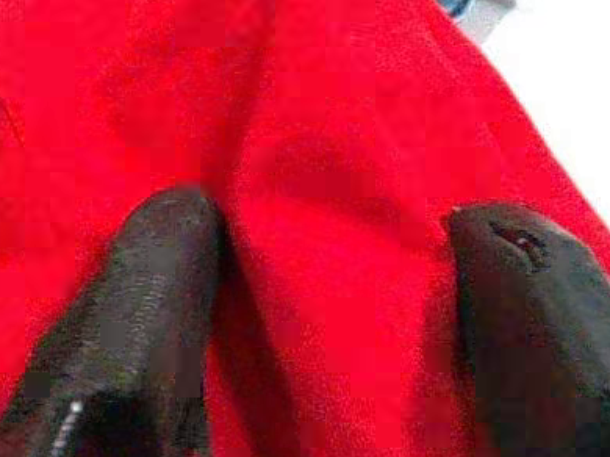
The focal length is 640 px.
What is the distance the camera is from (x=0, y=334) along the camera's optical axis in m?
0.094

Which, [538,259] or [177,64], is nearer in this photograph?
[538,259]

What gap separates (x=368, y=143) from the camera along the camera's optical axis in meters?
0.094

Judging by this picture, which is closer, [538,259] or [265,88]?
[538,259]

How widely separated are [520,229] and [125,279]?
0.049 meters

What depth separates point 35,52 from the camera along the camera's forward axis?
11.6 cm

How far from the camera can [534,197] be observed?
109mm

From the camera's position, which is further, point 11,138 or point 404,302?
point 11,138

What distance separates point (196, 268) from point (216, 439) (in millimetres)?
25

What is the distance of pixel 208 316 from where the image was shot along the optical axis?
0.088m

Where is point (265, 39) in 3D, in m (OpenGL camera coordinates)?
(-0.006, 0.030, -0.101)

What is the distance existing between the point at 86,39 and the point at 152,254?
62 millimetres

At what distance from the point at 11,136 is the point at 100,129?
1.7 centimetres

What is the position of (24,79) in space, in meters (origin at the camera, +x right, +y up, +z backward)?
(-0.052, 0.027, -0.113)

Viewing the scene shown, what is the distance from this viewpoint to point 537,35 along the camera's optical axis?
8.84 inches

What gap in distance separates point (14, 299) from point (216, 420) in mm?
36

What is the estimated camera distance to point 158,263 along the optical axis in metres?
0.075

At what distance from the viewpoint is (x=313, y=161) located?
9.4cm

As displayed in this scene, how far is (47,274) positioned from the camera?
99mm

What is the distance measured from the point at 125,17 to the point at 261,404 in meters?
0.077

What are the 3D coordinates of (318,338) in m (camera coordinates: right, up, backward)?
(0.002, -0.014, -0.084)
